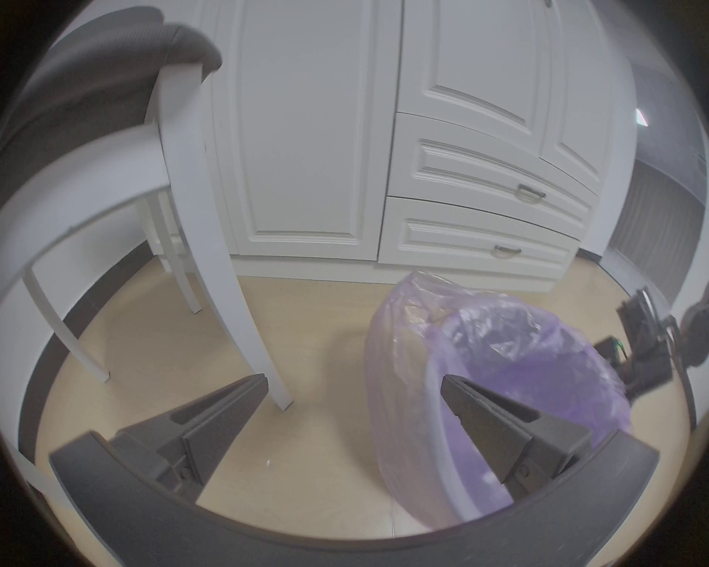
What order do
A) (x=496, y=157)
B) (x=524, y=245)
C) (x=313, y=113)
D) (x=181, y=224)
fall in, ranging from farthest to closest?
(x=524, y=245) → (x=496, y=157) → (x=313, y=113) → (x=181, y=224)

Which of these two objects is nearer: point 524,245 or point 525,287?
point 524,245

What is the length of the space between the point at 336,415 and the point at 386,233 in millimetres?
411

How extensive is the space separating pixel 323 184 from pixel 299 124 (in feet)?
0.457

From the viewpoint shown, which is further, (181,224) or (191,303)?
(191,303)

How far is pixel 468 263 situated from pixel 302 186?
0.501 meters

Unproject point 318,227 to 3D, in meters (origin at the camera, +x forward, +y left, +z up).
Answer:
(0.464, 0.088, 0.142)

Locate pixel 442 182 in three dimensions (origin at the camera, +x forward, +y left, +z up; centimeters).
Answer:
(38.5, -20.3, 23.4)

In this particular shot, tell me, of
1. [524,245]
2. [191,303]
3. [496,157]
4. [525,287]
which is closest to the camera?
[496,157]

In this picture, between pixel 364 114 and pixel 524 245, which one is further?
pixel 524 245

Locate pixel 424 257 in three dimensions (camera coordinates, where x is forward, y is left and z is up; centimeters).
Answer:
(51.0, -19.6, 7.4)

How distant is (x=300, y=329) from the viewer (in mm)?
428

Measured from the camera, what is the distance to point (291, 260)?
0.532 metres

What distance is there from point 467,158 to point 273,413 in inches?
25.50

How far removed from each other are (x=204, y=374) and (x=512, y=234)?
2.803ft

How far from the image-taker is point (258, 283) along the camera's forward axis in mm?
549

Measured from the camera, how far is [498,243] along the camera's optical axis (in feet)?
1.550

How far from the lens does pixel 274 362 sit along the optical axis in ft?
1.169

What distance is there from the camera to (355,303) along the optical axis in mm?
510

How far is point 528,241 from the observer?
0.461 m

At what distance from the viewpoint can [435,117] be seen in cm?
29.8

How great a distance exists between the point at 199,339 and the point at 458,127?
0.757 m

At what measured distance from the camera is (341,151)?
13.89 inches
